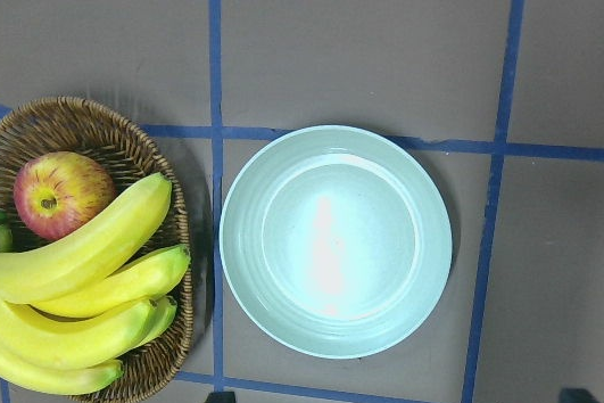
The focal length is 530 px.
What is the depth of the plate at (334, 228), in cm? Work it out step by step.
Physical size: about 19.6 cm
Edge pixels: (335, 125), (335, 358)
Apparent size = 358 - 125 = 233 px
Depth = focal length * physical size / apparent size = 530 * 19.6 / 233 = 44.6 cm
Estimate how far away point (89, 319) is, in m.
0.45
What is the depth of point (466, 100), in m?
0.42
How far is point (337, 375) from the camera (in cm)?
49.8
